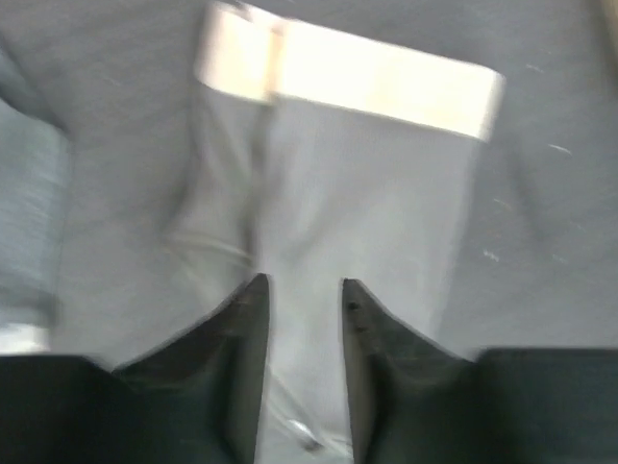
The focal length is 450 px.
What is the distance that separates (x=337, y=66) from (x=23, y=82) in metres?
0.151

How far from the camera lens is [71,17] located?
21.0cm

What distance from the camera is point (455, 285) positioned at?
0.897 ft

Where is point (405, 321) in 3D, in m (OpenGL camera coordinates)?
(0.059, -0.054, -0.272)

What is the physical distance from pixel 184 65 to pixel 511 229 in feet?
0.681

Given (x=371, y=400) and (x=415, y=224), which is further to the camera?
(x=415, y=224)

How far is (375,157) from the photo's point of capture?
249 mm

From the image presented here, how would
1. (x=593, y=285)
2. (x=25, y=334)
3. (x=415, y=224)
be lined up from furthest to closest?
1. (x=593, y=285)
2. (x=415, y=224)
3. (x=25, y=334)

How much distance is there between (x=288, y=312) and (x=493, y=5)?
8.01 inches

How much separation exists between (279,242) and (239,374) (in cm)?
17.1

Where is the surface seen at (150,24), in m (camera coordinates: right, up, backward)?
(-0.077, 0.100, -0.216)

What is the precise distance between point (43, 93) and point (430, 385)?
0.235 meters

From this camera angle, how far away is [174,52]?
221 mm

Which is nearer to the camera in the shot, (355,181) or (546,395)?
(546,395)

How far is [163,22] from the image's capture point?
0.217 m

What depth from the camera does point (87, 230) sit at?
23.1 centimetres

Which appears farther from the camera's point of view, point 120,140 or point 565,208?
point 565,208

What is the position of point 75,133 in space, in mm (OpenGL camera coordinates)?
(-115, 48, -221)

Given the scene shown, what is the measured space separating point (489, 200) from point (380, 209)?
0.067 m

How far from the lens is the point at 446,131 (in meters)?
0.252

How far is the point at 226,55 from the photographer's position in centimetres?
22.4

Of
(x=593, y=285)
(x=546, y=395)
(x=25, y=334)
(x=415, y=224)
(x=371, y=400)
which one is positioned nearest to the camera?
(x=546, y=395)

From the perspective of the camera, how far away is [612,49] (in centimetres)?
25.9
